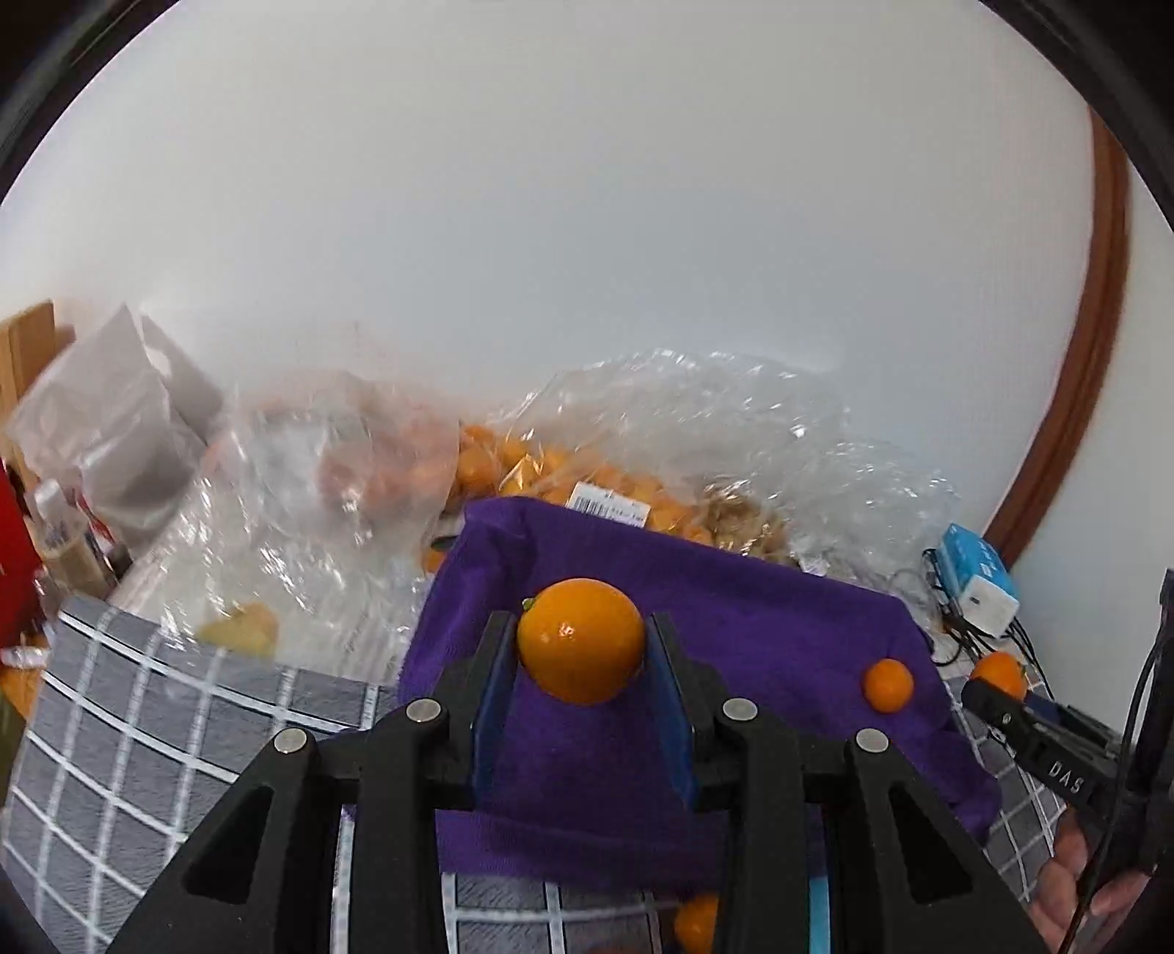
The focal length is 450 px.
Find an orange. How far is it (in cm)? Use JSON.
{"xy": [580, 634], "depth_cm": 10.4}
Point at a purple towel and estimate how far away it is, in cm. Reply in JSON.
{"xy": [585, 806], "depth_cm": 16.8}
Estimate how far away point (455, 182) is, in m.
0.284
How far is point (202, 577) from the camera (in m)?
0.180
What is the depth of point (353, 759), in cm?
6.5
